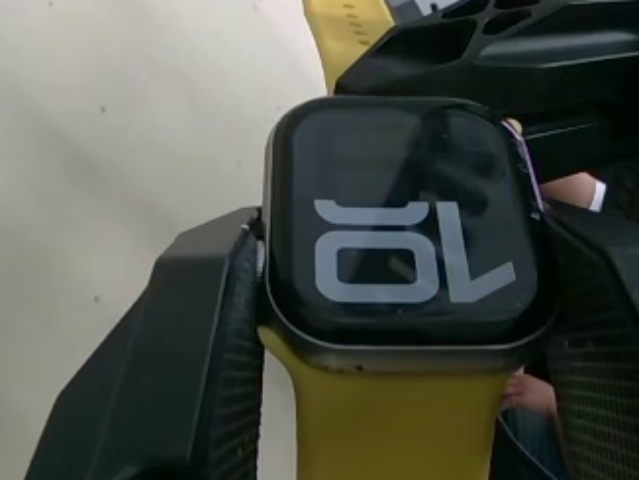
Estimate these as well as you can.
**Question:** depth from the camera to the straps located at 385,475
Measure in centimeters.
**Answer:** 9.3

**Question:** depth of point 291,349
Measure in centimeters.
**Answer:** 8.7

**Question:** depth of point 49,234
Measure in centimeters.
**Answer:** 20.9

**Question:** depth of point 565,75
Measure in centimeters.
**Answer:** 12.1

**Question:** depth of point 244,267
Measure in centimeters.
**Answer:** 8.8

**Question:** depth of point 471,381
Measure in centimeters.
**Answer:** 8.8

